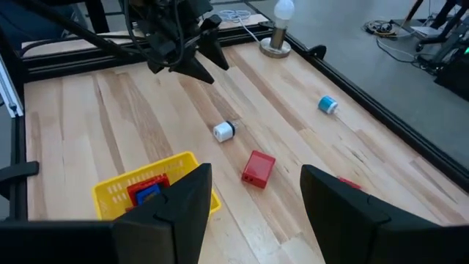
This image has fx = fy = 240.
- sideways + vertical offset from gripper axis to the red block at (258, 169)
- Right by 29 millimeters / down by 151 millimeters.
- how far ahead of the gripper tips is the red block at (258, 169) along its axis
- 274 millimeters.
